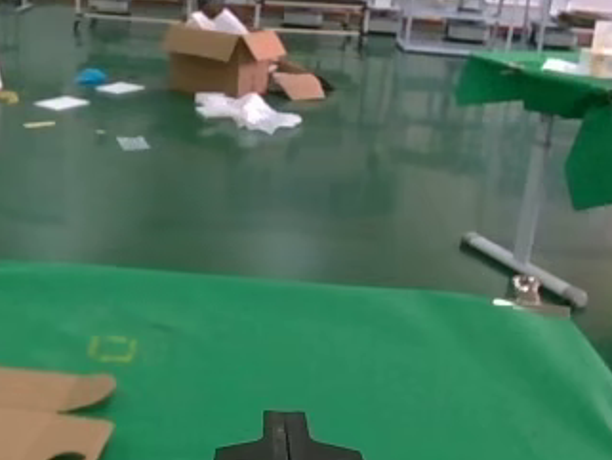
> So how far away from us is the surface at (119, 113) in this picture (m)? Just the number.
3.78
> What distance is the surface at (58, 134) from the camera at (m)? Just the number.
3.41
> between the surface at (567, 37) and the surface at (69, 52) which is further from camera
surface at (567, 37)
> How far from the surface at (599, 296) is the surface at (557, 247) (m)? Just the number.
0.40
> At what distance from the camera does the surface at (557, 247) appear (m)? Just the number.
2.89
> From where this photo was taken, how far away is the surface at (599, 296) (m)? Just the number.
2.53
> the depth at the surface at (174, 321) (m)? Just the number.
0.61
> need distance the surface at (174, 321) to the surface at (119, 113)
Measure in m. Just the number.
3.35
